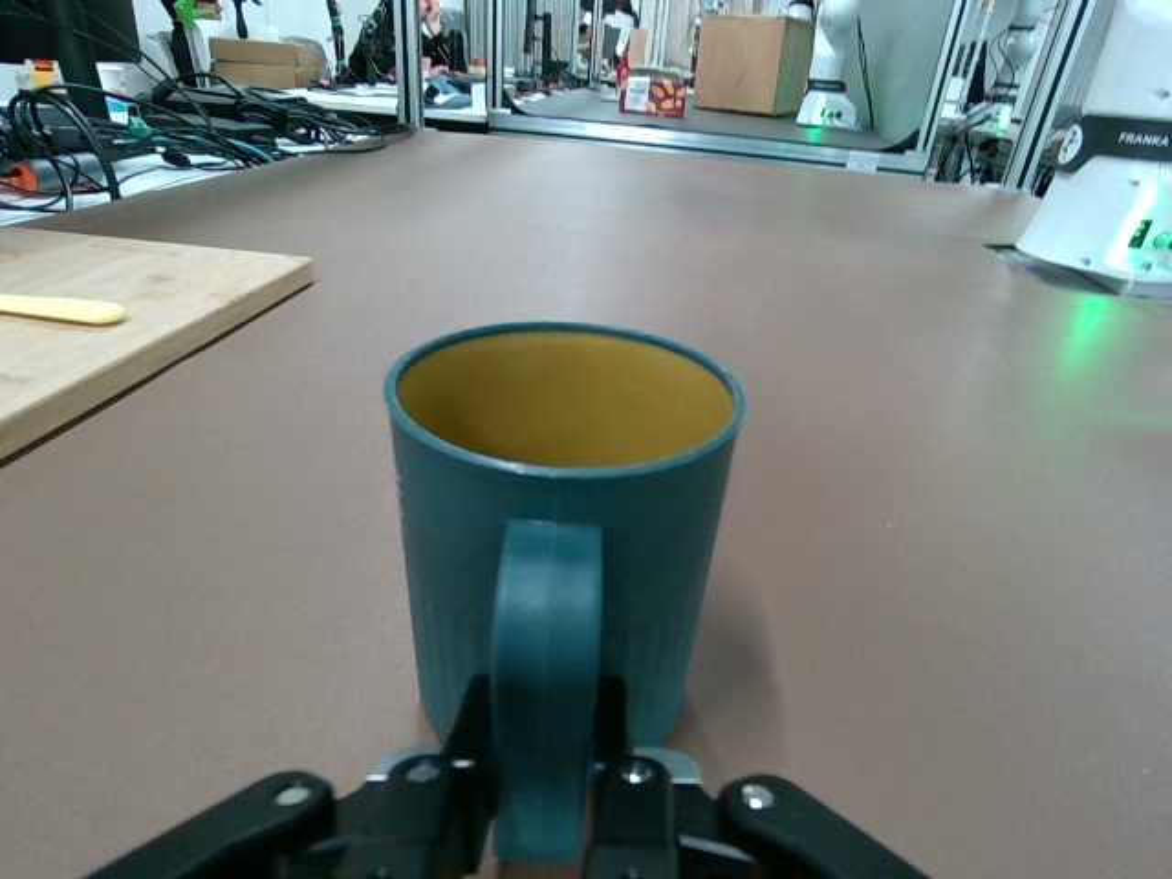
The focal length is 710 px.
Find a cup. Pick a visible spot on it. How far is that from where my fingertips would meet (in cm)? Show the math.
Where the fingertips would meet: pixel (547, 715), depth ≈ 16.4 cm
Cup: pixel (563, 449), depth ≈ 20.2 cm
Forward = object depth - fingertip depth = 20.2 - 16.4 = 3.8 cm
Right of the fingertips ≈ 0.2 cm
Down from the fingertips ≈ -6.2 cm
Total distance = √(forward² + right² + down²) = √(3.8² + 0.2² + (-6.2)²) = 7.3 cm
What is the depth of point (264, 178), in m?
0.863
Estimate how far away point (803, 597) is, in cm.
24.4
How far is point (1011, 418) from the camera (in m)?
0.392
